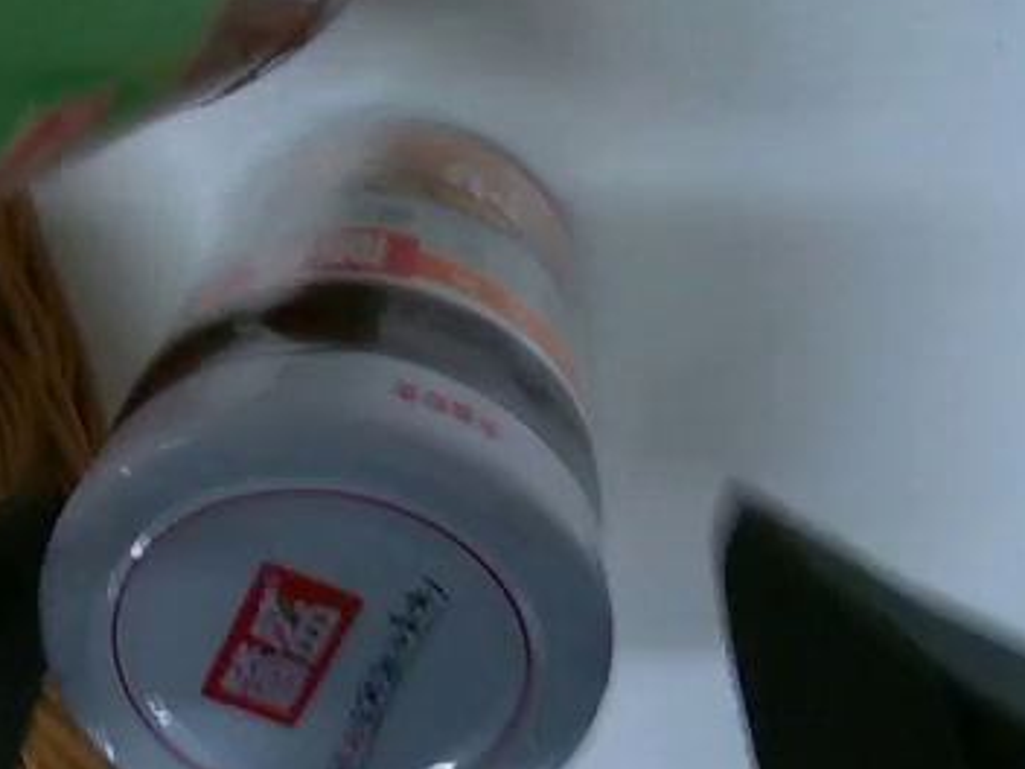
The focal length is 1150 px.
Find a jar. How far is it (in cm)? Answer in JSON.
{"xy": [327, 595], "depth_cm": 11.4}
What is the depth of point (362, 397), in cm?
10.9
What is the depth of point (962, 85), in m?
0.178
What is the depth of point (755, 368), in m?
0.204
